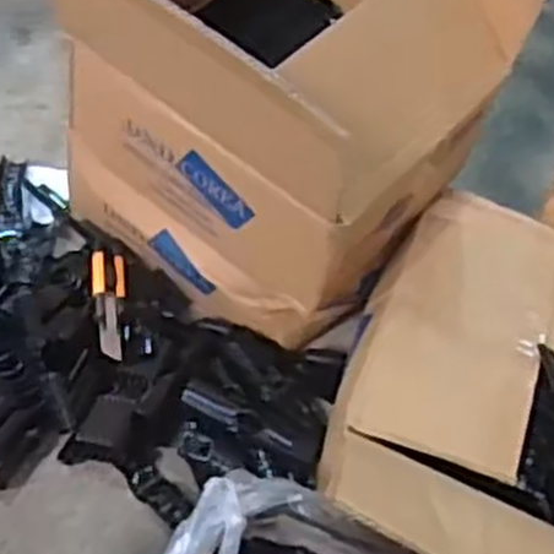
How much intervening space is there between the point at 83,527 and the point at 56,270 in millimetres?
257

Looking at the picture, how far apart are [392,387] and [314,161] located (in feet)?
0.718

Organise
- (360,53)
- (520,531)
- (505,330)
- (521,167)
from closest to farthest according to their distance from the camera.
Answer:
(520,531), (360,53), (505,330), (521,167)

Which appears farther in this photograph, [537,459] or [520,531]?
[537,459]

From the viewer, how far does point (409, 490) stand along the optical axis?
2.378ft

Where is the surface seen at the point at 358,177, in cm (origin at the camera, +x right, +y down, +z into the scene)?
(6.6, -8.2, 81.3)

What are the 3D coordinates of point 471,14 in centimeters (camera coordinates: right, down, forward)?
(17.0, -23.2, 87.7)

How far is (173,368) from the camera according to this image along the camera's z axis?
0.898 m

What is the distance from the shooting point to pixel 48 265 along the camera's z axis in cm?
96.4

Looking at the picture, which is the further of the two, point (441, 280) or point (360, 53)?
point (441, 280)

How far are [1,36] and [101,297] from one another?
1.536 feet

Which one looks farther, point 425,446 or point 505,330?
point 505,330

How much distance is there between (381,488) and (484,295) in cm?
27.9

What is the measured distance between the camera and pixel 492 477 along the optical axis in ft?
2.564

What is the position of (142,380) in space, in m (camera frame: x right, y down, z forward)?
(-0.122, 0.094, 0.886)

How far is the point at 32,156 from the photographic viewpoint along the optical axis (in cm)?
109.6

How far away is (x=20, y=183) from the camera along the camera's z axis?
107.7 centimetres

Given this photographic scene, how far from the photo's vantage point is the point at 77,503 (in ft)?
2.833

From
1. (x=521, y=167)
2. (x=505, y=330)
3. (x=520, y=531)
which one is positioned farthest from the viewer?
(x=521, y=167)

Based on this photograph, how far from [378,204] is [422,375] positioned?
151 mm

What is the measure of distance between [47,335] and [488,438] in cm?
38.9

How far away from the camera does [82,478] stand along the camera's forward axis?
0.876m

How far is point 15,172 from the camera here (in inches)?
42.83
